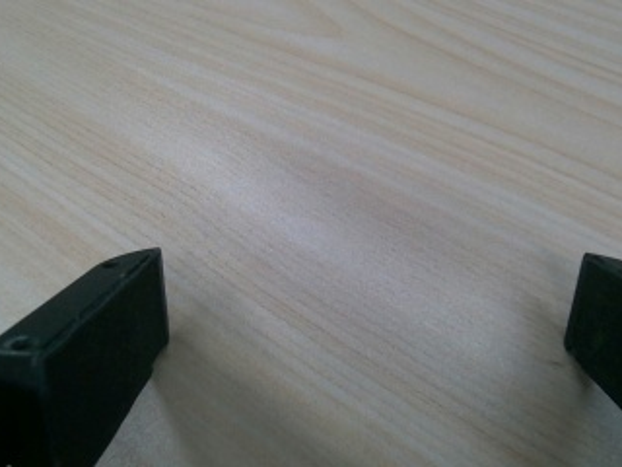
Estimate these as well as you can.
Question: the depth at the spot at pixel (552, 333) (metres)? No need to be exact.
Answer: Estimated at 0.10 m.

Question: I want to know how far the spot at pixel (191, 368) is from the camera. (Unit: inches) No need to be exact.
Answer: Estimated at 4 in.

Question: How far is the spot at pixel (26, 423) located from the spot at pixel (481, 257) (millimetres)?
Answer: They're about 96 mm apart.

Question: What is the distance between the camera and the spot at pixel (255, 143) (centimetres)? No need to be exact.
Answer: I'd say 12 cm.

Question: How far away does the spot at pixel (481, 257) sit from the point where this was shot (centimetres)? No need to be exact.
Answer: 11 cm or so.

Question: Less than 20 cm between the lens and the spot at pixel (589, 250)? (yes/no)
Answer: yes

